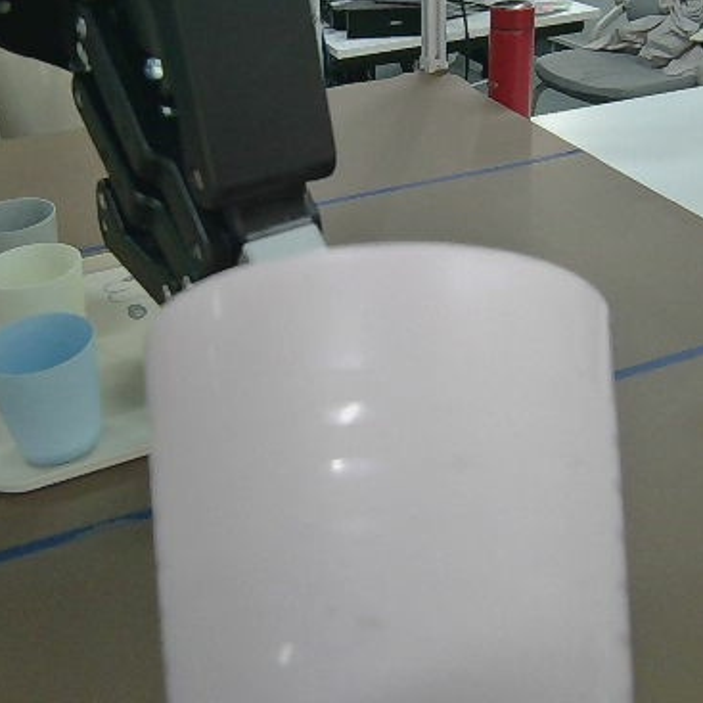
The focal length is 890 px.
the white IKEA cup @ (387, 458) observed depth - 12.9 centimeters
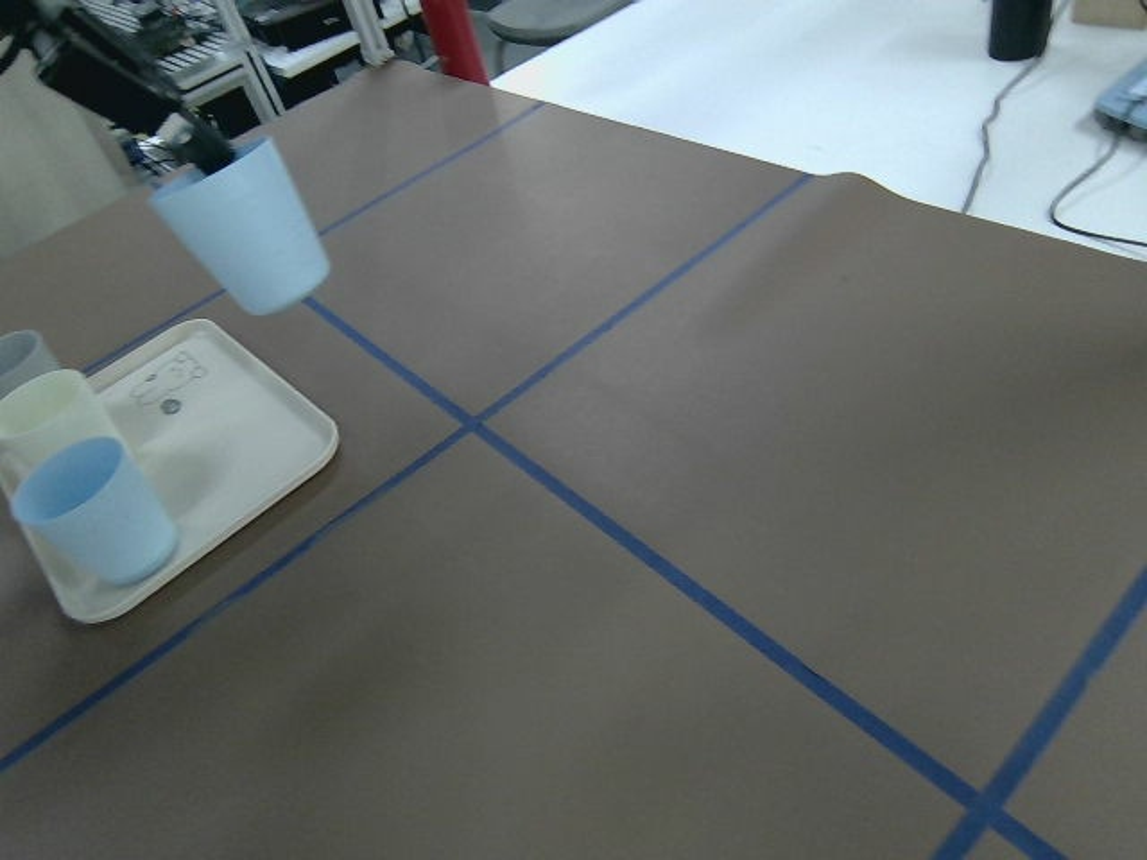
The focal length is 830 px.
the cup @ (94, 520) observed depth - 52.3 centimeters
